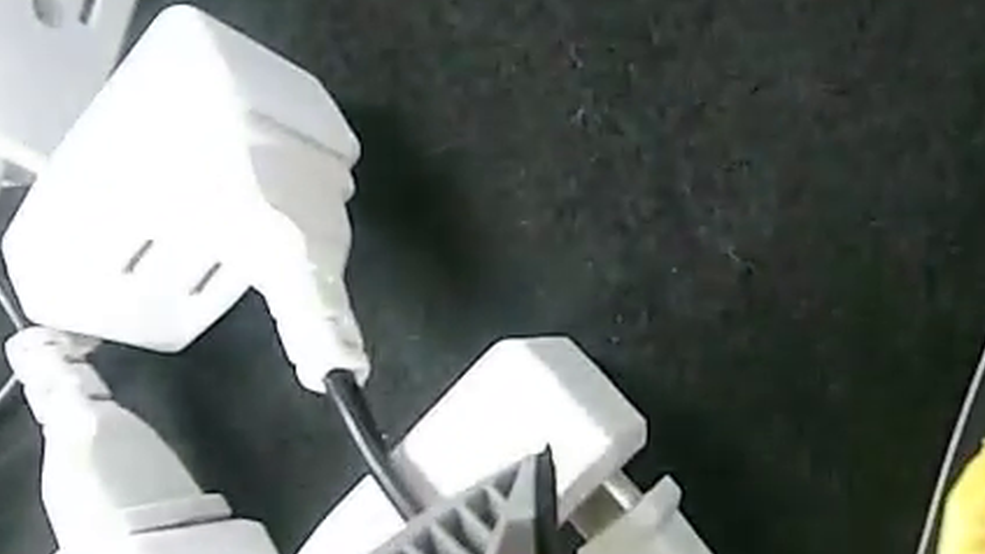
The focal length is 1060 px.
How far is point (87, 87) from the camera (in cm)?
16.8
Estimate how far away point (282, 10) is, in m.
0.18
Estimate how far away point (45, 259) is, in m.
0.15
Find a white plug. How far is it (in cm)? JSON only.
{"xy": [196, 187], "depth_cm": 14.6}
